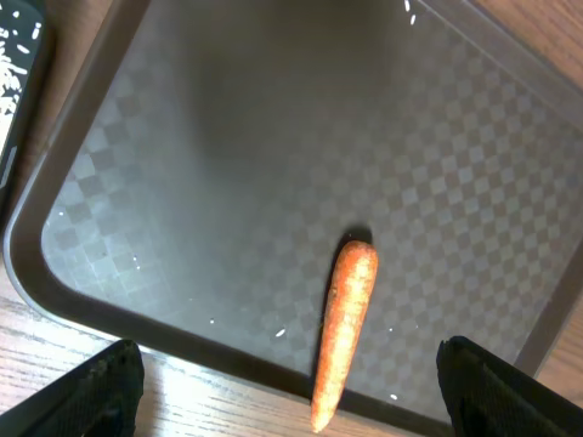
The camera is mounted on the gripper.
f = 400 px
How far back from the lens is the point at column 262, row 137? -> approximately 256 millimetres
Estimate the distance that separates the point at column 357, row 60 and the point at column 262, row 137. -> approximately 83 millimetres
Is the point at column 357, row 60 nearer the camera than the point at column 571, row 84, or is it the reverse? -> the point at column 357, row 60
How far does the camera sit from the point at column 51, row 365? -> approximately 247 millimetres
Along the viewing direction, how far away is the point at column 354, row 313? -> approximately 268 millimetres
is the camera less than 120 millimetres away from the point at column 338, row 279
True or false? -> false
